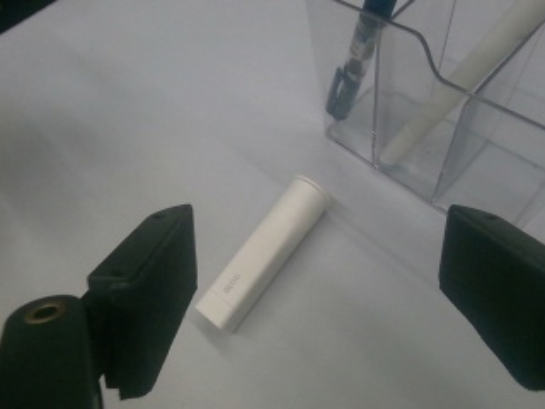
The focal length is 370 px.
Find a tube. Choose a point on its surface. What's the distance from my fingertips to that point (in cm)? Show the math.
Where the fingertips would meet: at (307, 225), depth ~ 11.2 cm
Tube: at (261, 253), depth ~ 19.0 cm
Ahead = object depth - fingertip depth = 19.0 - 11.2 = 7.8 cm
Right of the fingertips ~ -1.7 cm
Down from the fingertips ~ 1.9 cm
Straight-line distance = sqrt(ahead**2 + right**2 + down**2) = sqrt(7.8**2 + (-1.7)**2 + 1.9**2) = 8.2 cm
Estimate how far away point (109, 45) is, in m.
0.341
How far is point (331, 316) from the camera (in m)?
0.190
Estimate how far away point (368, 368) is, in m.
0.176
